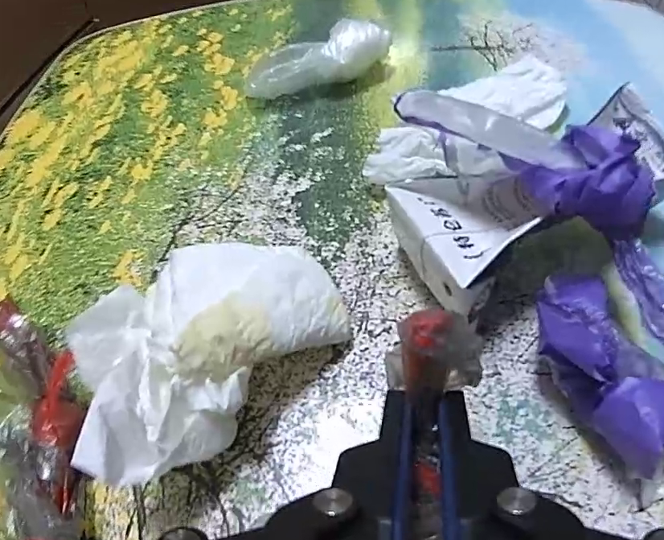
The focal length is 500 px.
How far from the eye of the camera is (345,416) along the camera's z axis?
16.1cm

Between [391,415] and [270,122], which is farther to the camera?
[270,122]

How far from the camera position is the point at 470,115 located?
155 mm

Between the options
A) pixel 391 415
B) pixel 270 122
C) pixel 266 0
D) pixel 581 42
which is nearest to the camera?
pixel 391 415

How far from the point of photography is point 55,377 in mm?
145

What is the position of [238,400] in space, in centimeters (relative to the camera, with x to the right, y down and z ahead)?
(-2.8, 3.7, 13.8)

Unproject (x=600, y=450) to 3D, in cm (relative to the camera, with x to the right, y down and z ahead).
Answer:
(8.7, 6.1, 14.0)

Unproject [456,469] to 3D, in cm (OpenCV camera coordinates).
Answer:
(2.3, 3.9, 8.8)

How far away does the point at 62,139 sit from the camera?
29.1 cm

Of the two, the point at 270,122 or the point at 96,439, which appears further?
the point at 270,122

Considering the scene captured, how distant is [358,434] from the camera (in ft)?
0.513

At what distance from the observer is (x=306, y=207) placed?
22.3cm

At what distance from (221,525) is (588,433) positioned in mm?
126

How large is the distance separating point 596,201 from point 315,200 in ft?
0.423

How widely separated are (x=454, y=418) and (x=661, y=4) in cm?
105.9

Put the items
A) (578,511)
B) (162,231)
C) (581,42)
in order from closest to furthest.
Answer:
(578,511), (162,231), (581,42)

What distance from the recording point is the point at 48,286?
213mm

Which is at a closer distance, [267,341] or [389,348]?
[267,341]

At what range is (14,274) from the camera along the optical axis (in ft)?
0.725

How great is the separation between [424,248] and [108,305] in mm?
107

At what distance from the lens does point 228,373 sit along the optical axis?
5.54 inches

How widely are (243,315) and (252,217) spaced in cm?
8.3

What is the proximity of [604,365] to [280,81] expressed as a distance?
0.226m
